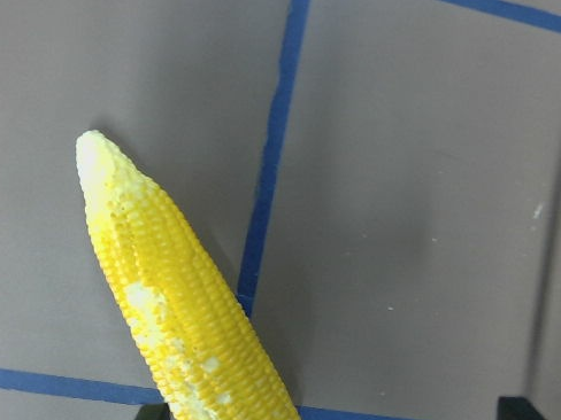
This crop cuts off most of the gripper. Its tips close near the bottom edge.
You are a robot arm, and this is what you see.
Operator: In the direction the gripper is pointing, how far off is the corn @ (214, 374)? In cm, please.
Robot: about 6.9 cm
